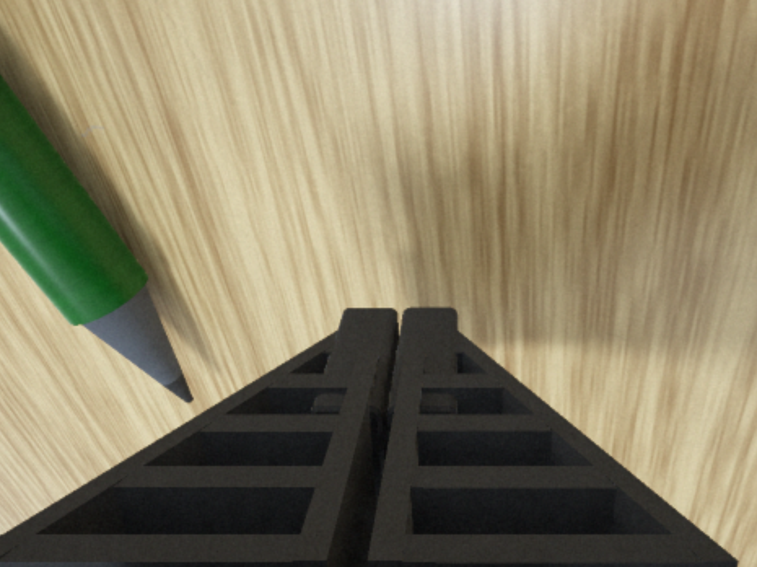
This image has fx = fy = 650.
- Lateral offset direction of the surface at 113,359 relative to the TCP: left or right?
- left
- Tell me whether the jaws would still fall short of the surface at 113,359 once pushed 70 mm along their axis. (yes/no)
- no
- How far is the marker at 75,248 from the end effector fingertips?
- 65 mm
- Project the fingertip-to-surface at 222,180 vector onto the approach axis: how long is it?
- 19 mm
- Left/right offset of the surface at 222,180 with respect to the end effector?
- left: 33 mm
